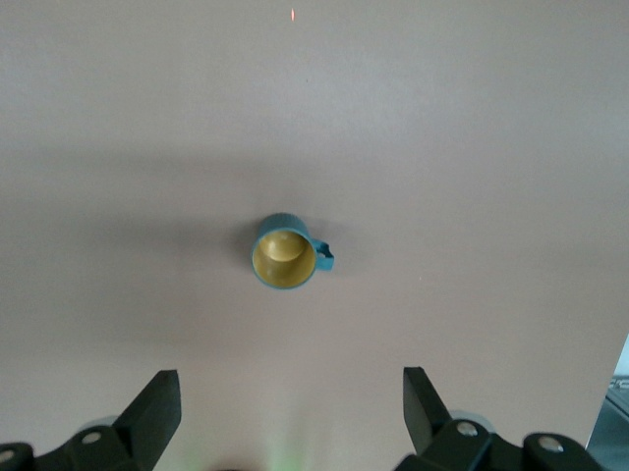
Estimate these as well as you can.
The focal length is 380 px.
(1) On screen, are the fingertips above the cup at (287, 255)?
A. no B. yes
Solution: A
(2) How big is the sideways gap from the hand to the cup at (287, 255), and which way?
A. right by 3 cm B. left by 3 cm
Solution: B
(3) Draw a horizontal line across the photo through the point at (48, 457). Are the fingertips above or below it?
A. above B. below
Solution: A
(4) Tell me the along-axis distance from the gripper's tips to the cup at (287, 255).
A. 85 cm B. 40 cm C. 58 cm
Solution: B
